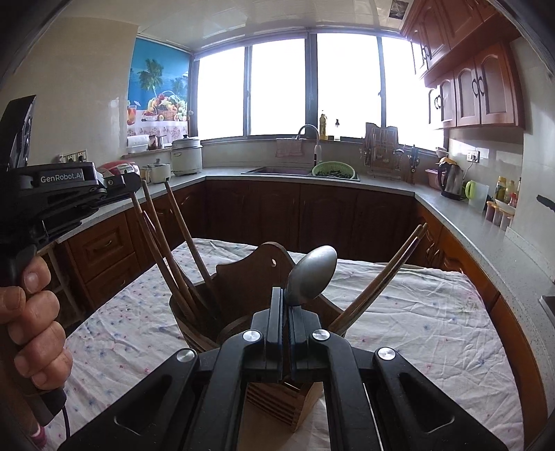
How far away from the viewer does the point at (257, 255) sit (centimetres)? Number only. 18.0
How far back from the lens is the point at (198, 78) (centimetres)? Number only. 181.9
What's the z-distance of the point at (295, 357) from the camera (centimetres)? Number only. 7.3
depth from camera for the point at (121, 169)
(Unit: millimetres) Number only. 924
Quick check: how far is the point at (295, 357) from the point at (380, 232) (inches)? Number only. 51.2
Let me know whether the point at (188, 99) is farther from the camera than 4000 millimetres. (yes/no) No.
